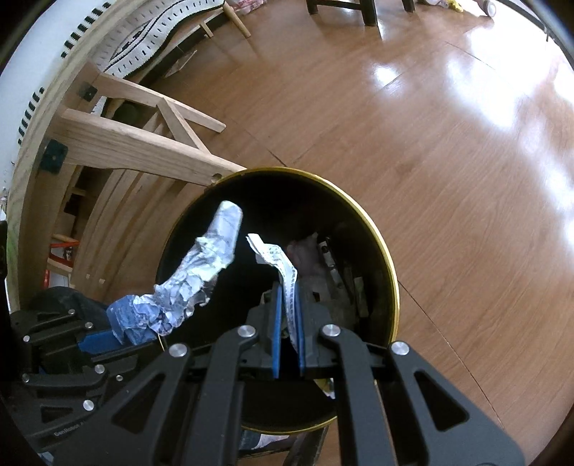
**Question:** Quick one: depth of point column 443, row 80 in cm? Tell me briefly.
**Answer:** 42.1 cm from the camera.

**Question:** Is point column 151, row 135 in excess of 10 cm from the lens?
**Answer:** yes

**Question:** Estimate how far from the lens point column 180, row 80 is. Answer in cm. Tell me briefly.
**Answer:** Approximately 91.8 cm.

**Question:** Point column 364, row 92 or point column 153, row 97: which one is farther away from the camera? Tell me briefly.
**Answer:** Point column 364, row 92.

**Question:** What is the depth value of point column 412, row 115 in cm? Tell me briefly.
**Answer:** About 44.5 cm.

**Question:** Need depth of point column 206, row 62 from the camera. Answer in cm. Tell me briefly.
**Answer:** Its depth is about 86.8 cm.

